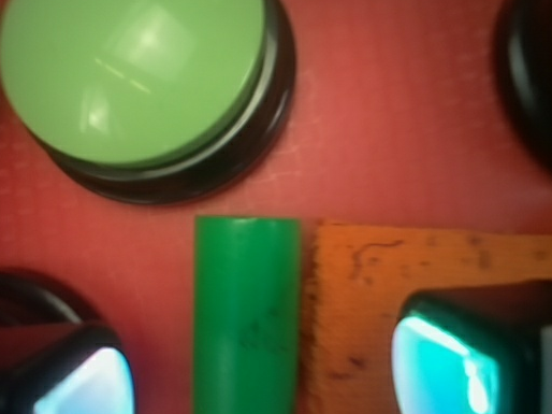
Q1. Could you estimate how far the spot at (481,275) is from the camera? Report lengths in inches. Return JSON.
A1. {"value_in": 4.1}

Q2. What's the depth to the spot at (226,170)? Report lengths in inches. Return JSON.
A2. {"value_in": 4.0}

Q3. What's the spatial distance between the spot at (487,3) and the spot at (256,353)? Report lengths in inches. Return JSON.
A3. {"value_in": 5.3}

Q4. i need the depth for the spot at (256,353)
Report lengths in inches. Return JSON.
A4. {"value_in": 3.4}

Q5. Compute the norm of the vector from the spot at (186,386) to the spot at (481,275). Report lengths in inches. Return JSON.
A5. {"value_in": 3.9}

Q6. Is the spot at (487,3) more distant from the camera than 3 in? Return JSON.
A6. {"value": true}

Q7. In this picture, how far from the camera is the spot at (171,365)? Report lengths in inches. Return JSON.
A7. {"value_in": 4.4}

